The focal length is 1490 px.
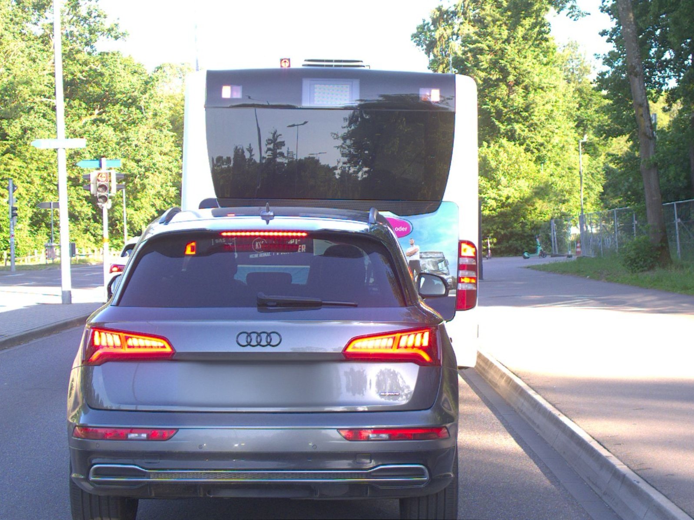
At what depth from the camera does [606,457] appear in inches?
360

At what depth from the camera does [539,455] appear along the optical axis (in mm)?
10201

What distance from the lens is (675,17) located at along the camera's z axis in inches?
1930

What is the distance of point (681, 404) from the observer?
11468 millimetres

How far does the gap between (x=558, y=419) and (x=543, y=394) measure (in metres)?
1.27

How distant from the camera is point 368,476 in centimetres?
651

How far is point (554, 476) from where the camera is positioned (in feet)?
30.6

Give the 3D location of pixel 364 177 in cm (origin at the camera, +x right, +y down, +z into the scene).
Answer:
(15, -69, 1237)

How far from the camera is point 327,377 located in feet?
21.2

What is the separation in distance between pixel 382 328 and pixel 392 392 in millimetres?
286

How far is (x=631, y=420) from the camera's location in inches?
420

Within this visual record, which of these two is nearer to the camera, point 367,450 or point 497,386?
point 367,450

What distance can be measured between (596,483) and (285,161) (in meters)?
4.43

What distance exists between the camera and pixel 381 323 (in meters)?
6.63

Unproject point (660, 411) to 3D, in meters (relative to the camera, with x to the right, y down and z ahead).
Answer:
(2.34, 1.12, 11.08)

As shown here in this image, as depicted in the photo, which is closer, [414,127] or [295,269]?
[295,269]

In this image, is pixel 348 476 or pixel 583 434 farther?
pixel 583 434

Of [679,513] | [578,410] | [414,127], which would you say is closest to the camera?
[679,513]

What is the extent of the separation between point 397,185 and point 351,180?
1.30 feet

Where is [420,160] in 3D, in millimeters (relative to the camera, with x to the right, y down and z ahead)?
(616, -823, 12395)

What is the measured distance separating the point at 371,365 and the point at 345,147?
19.2 feet

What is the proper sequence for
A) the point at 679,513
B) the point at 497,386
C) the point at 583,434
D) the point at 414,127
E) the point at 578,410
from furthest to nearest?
1. the point at 497,386
2. the point at 414,127
3. the point at 578,410
4. the point at 583,434
5. the point at 679,513

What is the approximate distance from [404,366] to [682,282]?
25849 mm
